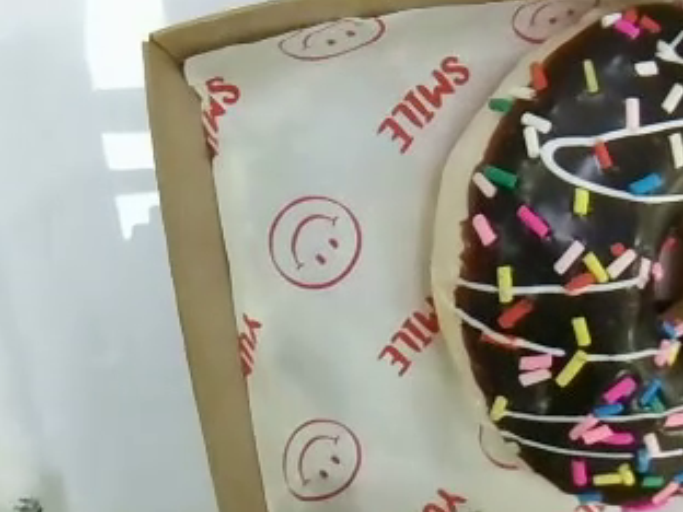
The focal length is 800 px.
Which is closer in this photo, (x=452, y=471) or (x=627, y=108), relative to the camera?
(x=627, y=108)

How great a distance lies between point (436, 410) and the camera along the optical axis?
16.7 cm

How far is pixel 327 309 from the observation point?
158mm

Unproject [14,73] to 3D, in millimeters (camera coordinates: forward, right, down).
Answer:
(142, -61, -36)

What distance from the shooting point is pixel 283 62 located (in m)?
0.146

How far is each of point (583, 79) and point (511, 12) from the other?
23 mm

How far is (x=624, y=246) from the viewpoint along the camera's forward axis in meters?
0.136

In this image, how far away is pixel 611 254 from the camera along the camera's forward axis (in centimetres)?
13.6

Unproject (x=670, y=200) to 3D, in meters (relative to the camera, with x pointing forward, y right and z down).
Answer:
(0.136, 0.060, -0.011)

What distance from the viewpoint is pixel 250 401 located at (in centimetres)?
15.7

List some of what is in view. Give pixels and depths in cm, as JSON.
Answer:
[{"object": "cardboard tray", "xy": [206, 318], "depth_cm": 13.8}]

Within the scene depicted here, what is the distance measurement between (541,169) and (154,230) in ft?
0.241

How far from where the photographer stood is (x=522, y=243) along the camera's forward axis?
0.453 ft

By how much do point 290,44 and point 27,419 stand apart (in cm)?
9.3

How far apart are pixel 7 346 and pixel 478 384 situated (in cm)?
9.4

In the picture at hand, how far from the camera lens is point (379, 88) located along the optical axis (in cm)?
15.0

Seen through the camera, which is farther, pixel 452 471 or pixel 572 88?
pixel 452 471
